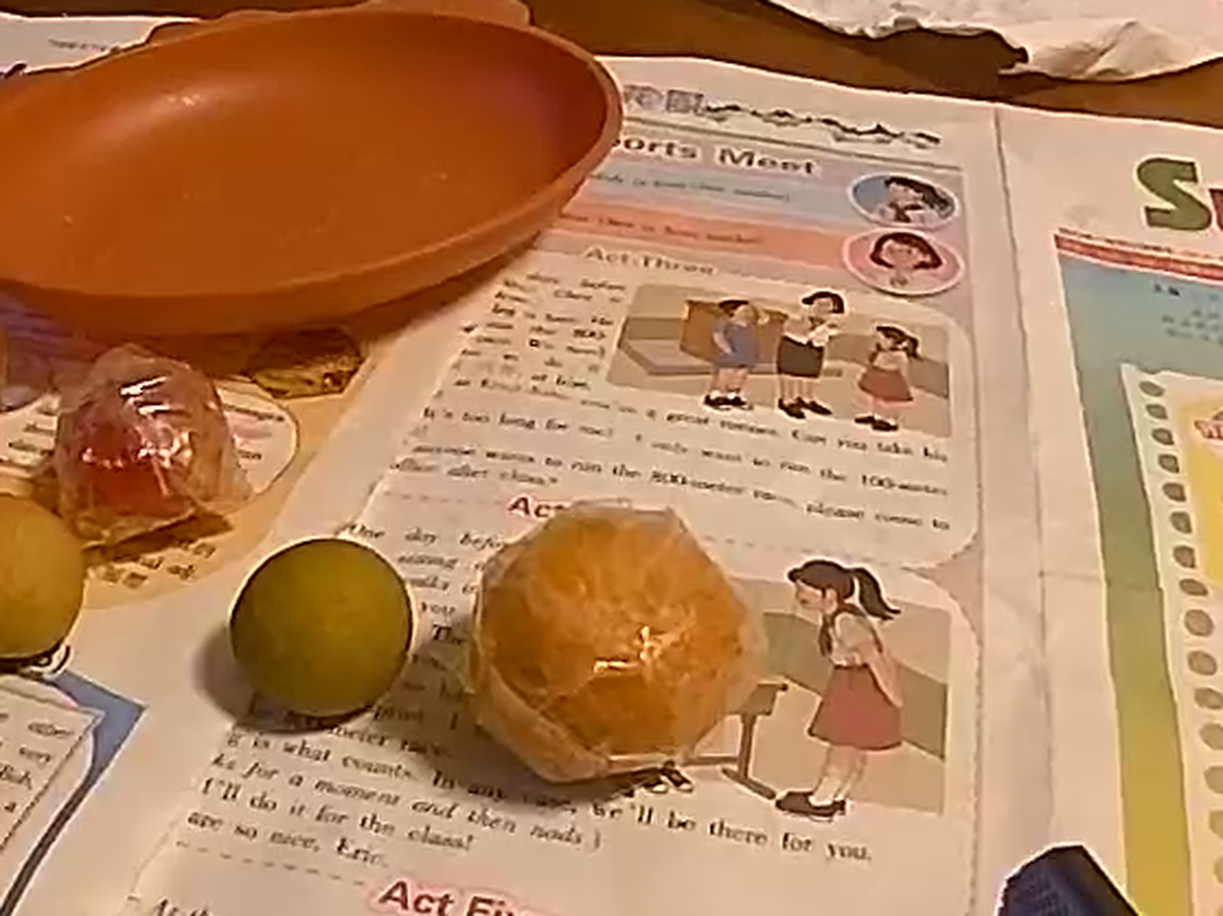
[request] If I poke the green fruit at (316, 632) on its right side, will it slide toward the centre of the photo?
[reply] No
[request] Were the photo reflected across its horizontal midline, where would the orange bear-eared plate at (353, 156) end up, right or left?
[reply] Left
